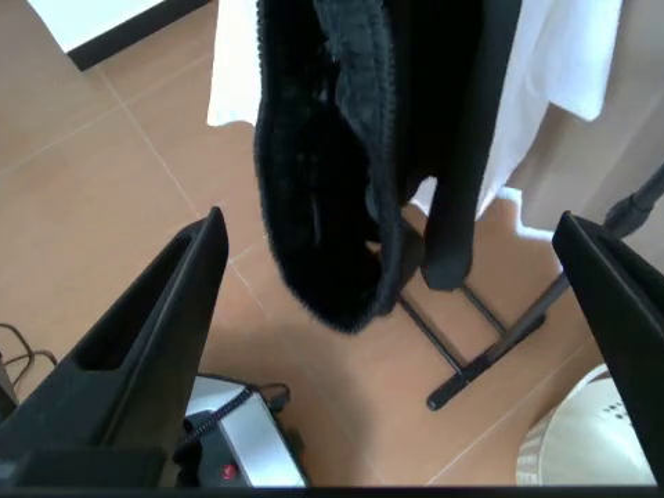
I need to know which is nearer the camera, pixel (603, 170) or pixel (325, 447).
Answer: pixel (603, 170)
I need to know which is nearer the camera, pixel (215, 339) or pixel (632, 472).
Answer: pixel (632, 472)
I need to know which is nearer the camera, pixel (530, 168) or pixel (606, 136).
Answer: pixel (606, 136)
Distance of pixel (432, 323) from the lens? A rough figure will do.
Answer: 127 cm
From pixel (215, 339), how far is pixel (325, 447)? A rough figure will do.
Answer: 44 cm
Find the real distance, not the image one, between pixel (530, 168) and pixel (432, 323). A rough figure will do.
Answer: 51 cm
If I drew a straight line from pixel (632, 472) to pixel (606, 136), how long would it be? A rough figure will do.
Answer: 81 cm
